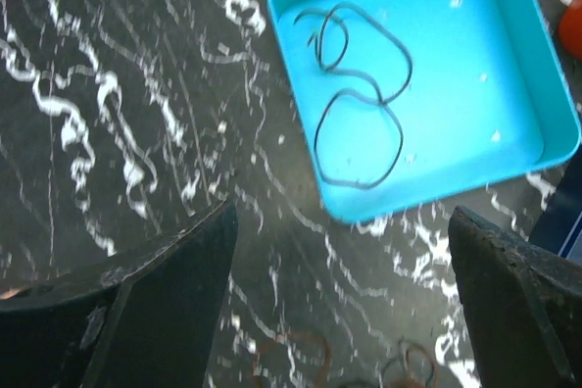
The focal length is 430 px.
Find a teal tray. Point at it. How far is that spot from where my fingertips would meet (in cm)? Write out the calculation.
Where the fingertips would meet: at (339, 207), depth ≈ 14.9 cm
Teal tray: at (484, 111), depth ≈ 34.4 cm
Forward = object depth − fingertip depth = 34.4 − 14.9 = 19.5 cm
Right of the fingertips ≈ 11.5 cm
Down from the fingertips ≈ -5.5 cm
Distance = √(forward² + right² + down²) = √(19.5² + 11.5² + (-5.5)²) = 23.3 cm
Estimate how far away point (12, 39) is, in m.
0.347
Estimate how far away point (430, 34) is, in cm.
34.9
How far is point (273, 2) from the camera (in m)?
0.308
